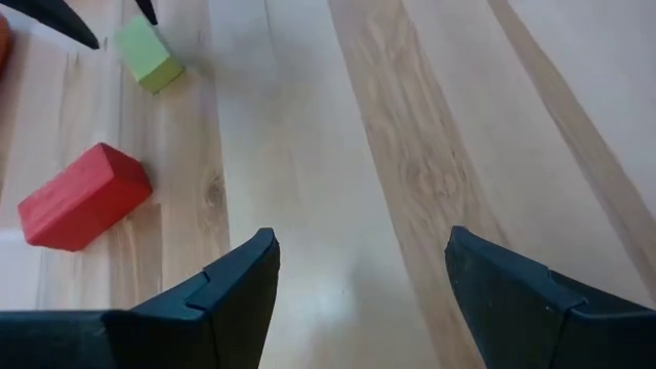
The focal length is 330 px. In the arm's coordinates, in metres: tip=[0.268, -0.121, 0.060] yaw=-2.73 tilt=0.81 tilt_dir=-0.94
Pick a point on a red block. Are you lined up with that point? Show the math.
Red block: at (94, 193)
Where the gripper would land if lowered straight down: (379, 276)
Gap right in the image ≈ -0.151 m
Gap up in the image ≈ 0.046 m
Image right, in the arm's axes = (cos(yaw), sin(yaw)) = (cos(-2.73), sin(-2.73)) = (-0.916, -0.400)
Image up, in the arm's axes = (-sin(yaw), cos(yaw)) = (0.400, -0.916)
Move = gap right * image right + gap up * image up = -0.151 * (-0.916, -0.400) + 0.046 * (0.400, -0.916) = (0.157, 0.018) m
New position = tip + move = (0.268, -0.121) + (0.157, 0.018) = (0.425, -0.103) m
Length of the move = sqrt(0.157^2 + 0.018^2) = 0.158 m
Lined up (within 0.02 m)? 0.158 >= 0.02, so no
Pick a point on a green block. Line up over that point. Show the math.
Green block: at (151, 63)
Where the gripper would land if lowered straight down: (379, 276)
Gap right in the image ≈ -0.146 m
Gap up in the image ≈ 0.148 m
Image right, in the arm's axes = (cos(yaw), sin(yaw)) = (cos(-2.73), sin(-2.73)) = (-0.916, -0.400)
Image up, in the arm's axes = (-sin(yaw), cos(yaw)) = (0.400, -0.916)
Move = gap right * image right + gap up * image up = -0.146 * (-0.916, -0.400) + 0.148 * (0.400, -0.916) = (0.193, -0.077) m
New position = tip + move = (0.268, -0.121) + (0.193, -0.077) = (0.461, -0.198) m
Length of the move = sqrt(0.193^2 + (-0.077)^2) = 0.208 m
Lined up already (within 0.02 m)? 0.208 >= 0.02, so no
